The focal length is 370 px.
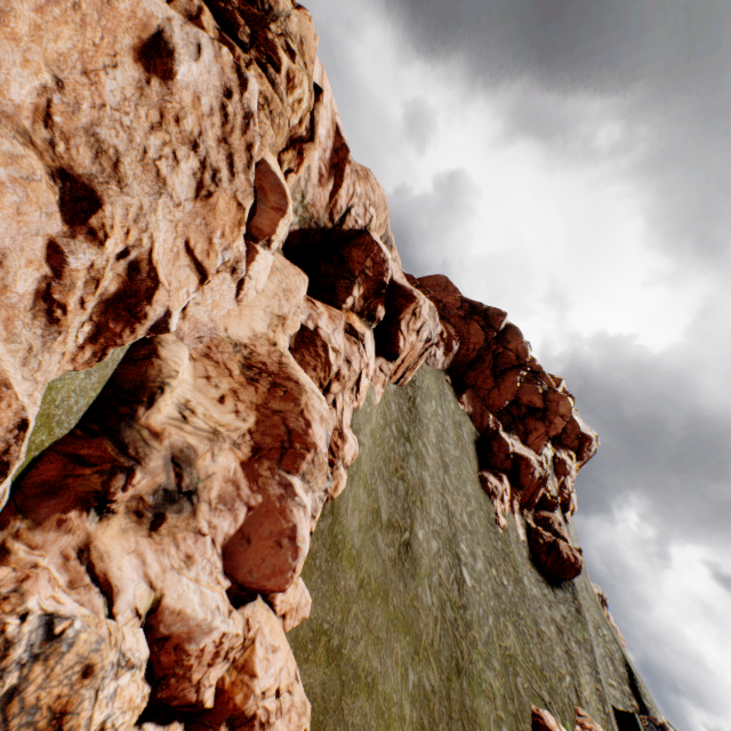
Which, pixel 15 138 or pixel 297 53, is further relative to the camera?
pixel 297 53

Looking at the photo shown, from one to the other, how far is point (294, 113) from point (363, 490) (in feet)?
55.9

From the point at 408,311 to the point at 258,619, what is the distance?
1789cm

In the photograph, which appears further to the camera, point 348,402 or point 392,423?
point 392,423

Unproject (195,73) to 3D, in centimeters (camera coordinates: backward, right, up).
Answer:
(-589, -274, 471)

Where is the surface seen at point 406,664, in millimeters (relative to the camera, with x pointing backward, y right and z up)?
(-18297, 2030, -14952)

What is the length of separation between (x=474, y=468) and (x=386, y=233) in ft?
86.6

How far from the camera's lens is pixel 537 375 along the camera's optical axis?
5969 cm

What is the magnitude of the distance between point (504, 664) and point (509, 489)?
19.8 metres

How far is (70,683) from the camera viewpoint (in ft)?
18.0

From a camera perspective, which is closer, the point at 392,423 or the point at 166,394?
the point at 166,394

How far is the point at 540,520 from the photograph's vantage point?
4697cm

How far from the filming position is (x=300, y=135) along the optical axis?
15.1m

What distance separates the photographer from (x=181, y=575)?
7.80 metres

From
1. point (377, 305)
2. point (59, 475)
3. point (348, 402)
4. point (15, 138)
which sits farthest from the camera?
point (377, 305)

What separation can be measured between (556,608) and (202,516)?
4375 centimetres

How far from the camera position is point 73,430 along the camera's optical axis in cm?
710

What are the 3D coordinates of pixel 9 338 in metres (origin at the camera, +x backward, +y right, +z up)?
(-5.23, -5.10, 0.38)

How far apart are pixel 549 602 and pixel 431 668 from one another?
81.4ft

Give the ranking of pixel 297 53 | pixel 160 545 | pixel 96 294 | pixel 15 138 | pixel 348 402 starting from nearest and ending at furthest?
1. pixel 15 138
2. pixel 96 294
3. pixel 160 545
4. pixel 297 53
5. pixel 348 402

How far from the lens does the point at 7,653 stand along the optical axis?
5023mm

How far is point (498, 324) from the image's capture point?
47.1 m

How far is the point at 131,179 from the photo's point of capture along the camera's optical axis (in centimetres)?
563
